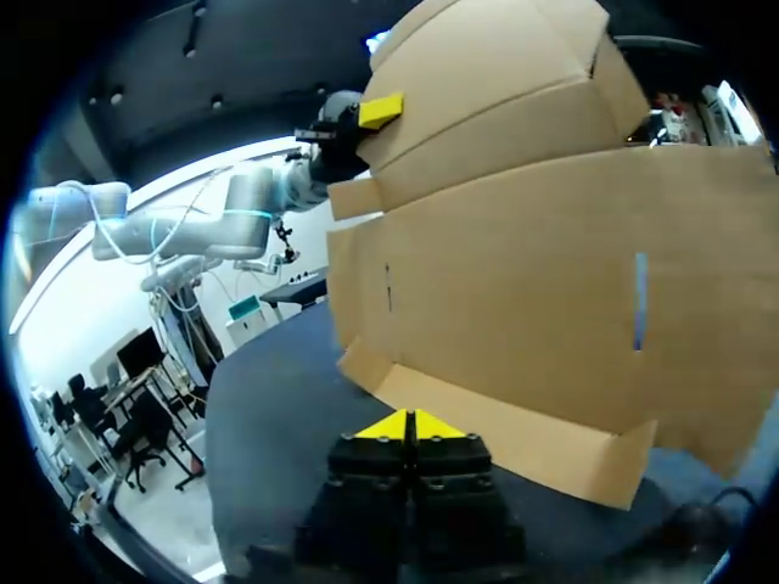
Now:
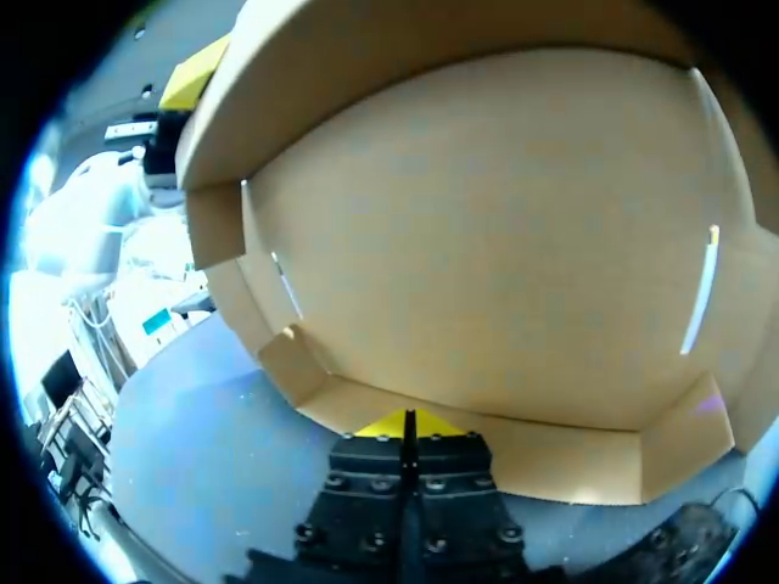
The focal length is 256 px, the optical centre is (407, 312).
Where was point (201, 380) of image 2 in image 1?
[300, 365]
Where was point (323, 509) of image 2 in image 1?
on the gripper
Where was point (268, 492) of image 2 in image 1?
hidden
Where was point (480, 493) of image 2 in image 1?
on the gripper
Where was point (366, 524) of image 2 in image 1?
on the gripper
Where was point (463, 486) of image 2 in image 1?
on the gripper
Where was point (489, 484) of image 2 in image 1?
on the gripper
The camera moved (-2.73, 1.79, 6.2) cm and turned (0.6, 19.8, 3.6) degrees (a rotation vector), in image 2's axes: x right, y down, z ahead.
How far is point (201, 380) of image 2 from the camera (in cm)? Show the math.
In image 1: (300, 365)
Lens distortion: too large to triangulate
Estimated depth ~ 20.8 cm
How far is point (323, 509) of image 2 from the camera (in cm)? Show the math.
In image 1: it moves with the camera, so can't triangulate
Estimated depth ~ 5.1 cm
